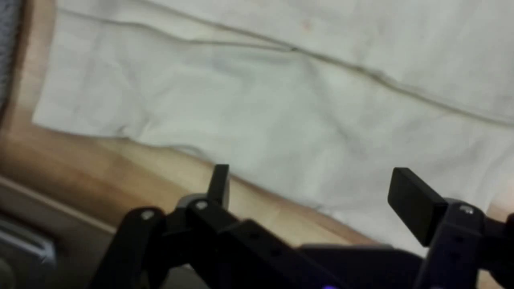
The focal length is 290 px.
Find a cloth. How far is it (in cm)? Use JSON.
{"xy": [163, 80], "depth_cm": 22.7}
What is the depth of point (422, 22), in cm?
21.6
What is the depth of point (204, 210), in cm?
10.9
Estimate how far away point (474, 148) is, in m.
0.217
